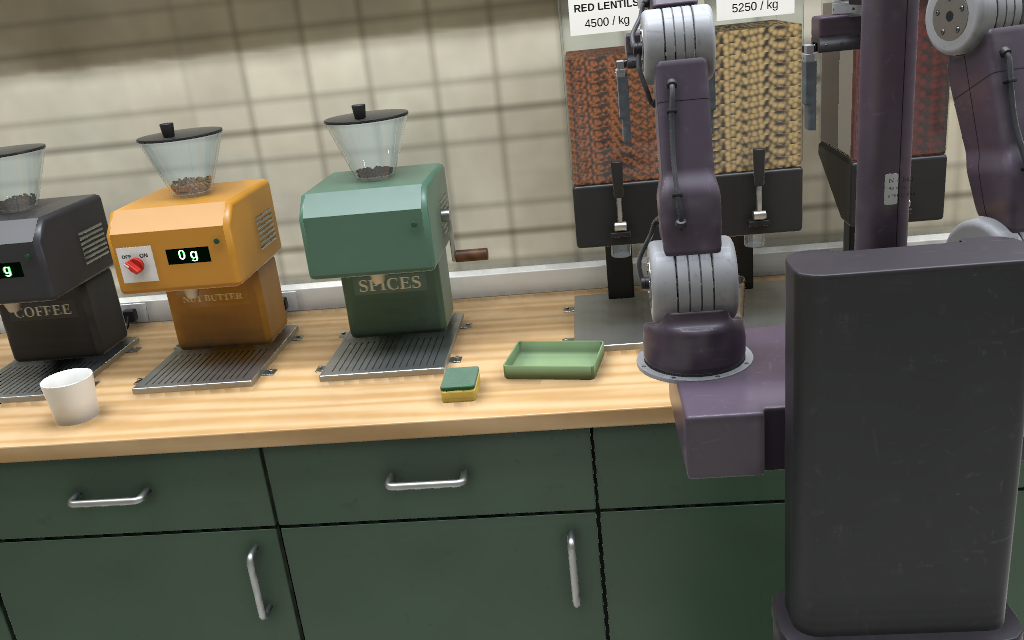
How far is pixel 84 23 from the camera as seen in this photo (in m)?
2.102

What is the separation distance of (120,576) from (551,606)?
865mm

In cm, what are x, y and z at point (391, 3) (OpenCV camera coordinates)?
(-27.6, -72.6, 204.0)

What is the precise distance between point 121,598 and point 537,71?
1450 millimetres

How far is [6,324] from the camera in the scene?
2025mm

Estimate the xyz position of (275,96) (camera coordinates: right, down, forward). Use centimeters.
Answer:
(-56.7, -53.5, 213.1)

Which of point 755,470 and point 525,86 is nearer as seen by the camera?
point 755,470

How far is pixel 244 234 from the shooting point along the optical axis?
6.031 ft

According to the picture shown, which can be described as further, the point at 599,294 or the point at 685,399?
the point at 599,294

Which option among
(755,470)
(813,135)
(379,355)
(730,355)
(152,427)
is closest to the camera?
(755,470)

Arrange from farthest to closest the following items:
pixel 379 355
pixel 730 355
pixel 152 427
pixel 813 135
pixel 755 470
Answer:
pixel 813 135 > pixel 379 355 > pixel 152 427 > pixel 730 355 > pixel 755 470

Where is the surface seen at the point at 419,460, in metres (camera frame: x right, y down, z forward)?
(-0.171, 0.260, 1.646)

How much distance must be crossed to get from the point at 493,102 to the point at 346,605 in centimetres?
116.7

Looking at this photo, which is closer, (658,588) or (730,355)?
(730,355)

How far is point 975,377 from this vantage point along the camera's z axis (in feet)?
2.830

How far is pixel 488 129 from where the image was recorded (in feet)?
6.971

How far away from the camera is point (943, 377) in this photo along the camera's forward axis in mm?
865

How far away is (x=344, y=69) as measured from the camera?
82.62 inches

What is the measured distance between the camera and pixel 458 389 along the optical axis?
1643 millimetres

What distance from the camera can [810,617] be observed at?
38.33 inches

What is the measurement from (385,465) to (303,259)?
0.805 meters

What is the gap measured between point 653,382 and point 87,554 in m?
1.168

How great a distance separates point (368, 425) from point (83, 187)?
1.164 meters
